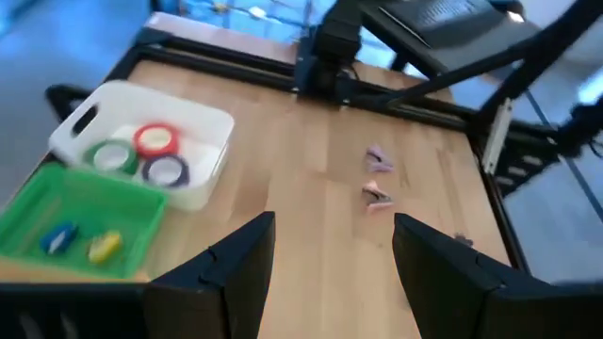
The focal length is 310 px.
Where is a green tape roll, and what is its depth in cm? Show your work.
Position in the image: (111, 156)
Edge pixels: (86, 152), (137, 158)
Size in the image = √((137 − 86)² + (158 − 152)²) = 51 px
True size ≈ 6.7 cm
Depth = focal length × true size / size in the image = 310 × 6.7 / 51 = 40.7 cm
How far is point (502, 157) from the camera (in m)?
0.72
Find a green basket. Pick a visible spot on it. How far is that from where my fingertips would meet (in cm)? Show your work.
Where the fingertips would meet: pixel (332, 226), depth ≈ 11.0 cm
Green basket: pixel (78, 197), depth ≈ 39.6 cm
Forward = object depth − fingertip depth = 39.6 − 11.0 = 28.6 cm
Right of the fingertips ≈ -30.6 cm
Down from the fingertips ≈ 1.3 cm
Distance = √(forward² + right² + down²) = √(28.6² + (-30.6)² + 1.3²) = 41.9 cm
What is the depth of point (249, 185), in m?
0.48
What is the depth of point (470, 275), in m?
0.06
